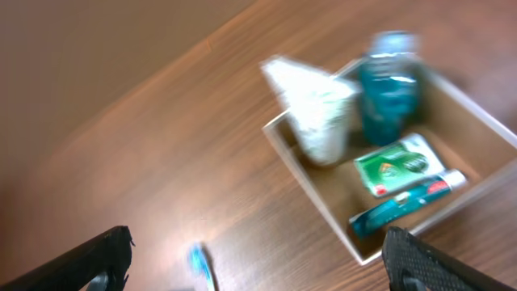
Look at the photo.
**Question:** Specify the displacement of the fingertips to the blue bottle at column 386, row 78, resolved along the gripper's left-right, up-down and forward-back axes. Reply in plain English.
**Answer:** 12.3 cm right, 2.1 cm up and 18.4 cm forward from the fingertips.

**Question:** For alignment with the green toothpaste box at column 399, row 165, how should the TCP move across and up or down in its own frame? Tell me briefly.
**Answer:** Go 17.6 cm right and 9.3 cm down.

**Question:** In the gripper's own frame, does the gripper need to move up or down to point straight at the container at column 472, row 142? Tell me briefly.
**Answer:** It's down.

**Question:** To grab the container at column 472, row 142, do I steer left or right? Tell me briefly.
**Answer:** The answer is right.

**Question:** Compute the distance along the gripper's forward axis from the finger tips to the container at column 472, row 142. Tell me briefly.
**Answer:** Looks like 19.6 cm.

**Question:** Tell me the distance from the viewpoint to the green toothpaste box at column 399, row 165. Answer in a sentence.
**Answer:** The camera is 32.7 cm from the green toothpaste box at column 399, row 165.

